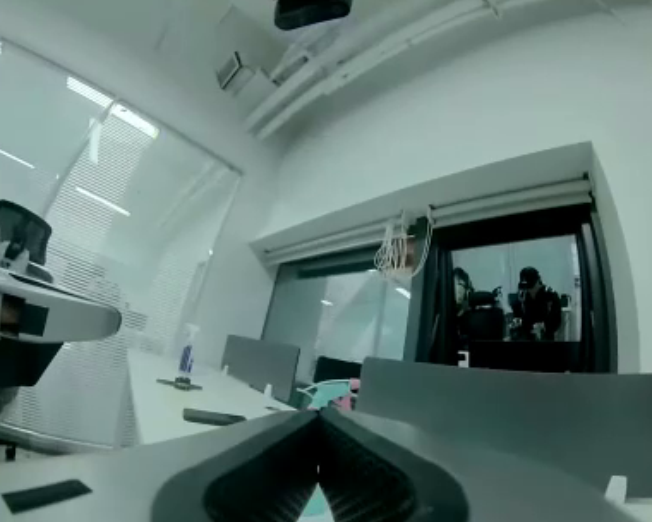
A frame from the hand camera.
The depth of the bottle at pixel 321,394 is 34 cm.
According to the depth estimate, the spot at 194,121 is 183 cm from the camera.
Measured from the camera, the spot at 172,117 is 170 cm away.
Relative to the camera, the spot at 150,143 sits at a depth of 158 cm.
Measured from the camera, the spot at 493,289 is 117 cm away.
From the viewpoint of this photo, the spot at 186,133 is 177 cm away.
